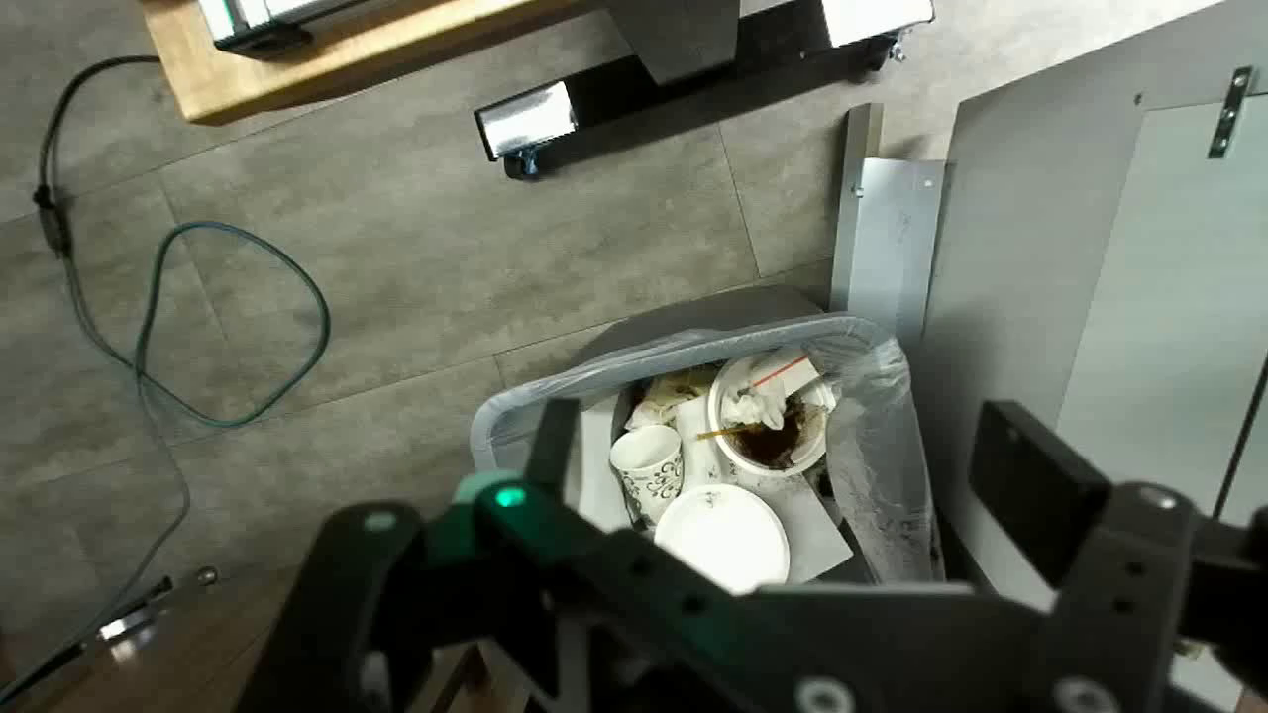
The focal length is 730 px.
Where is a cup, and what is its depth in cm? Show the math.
Location: (650, 484)
Opposite edges: (636, 428), (668, 505)
Apparent size = sqrt((668 - 636)**2 + (505 - 428)**2) = 83 px
Real size ~ 10.3 cm
Depth = focal length * real size / apparent size = 730 * 10.3 / 83 = 90.6 cm
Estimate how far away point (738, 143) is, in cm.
109.4
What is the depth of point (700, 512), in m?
0.870
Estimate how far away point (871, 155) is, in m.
0.998
